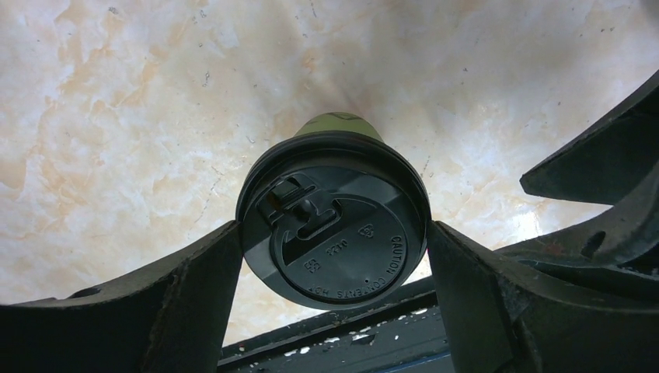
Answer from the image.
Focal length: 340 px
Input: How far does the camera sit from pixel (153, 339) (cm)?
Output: 7.5 centimeters or so.
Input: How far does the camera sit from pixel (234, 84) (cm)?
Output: 23.4 centimeters or so.
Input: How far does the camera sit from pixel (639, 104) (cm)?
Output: 11.5 centimeters or so.
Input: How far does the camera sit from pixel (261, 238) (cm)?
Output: 14.2 centimeters or so.
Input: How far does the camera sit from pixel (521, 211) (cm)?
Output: 27.0 centimeters or so.
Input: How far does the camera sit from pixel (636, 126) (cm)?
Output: 12.1 centimeters or so.
